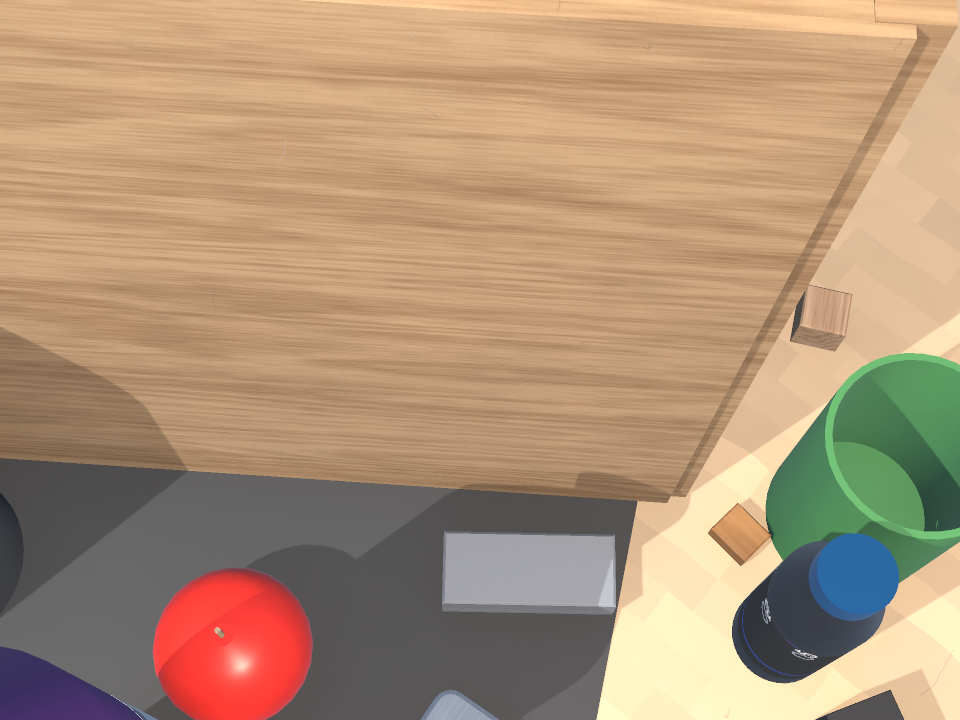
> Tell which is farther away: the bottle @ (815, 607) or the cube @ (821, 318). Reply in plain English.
Between the bottle @ (815, 607) and the cube @ (821, 318), the greater distance from the camera belongs to the cube.
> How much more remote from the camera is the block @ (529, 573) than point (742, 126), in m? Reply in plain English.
Seen from the camera, the block @ (529, 573) lies further off than point (742, 126) by about 0.285 m.
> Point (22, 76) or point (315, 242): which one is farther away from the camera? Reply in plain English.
Ranking point (22, 76) and point (315, 242) by depth, the farther comes out as point (315, 242).
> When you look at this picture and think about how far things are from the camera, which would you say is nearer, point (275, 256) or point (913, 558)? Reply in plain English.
Measured from the camera, the closer of point (275, 256) and point (913, 558) is point (275, 256).
